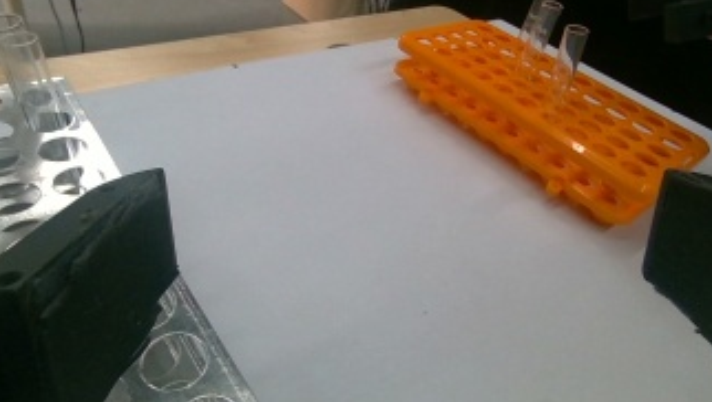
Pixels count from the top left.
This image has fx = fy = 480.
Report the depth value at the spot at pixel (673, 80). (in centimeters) approximately 101.4 centimeters
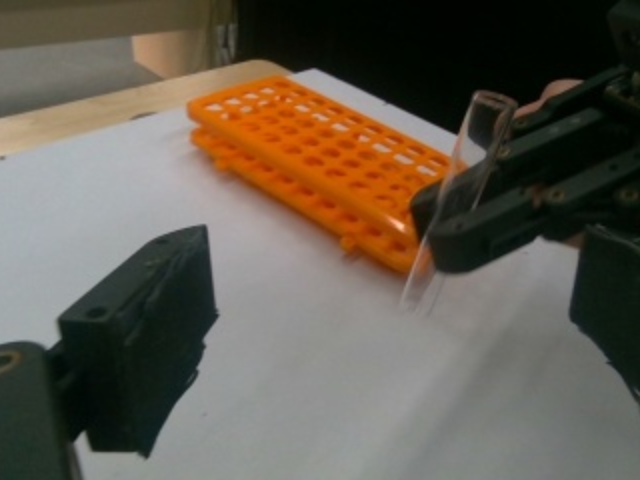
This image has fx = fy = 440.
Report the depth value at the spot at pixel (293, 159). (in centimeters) approximately 33.8 centimeters
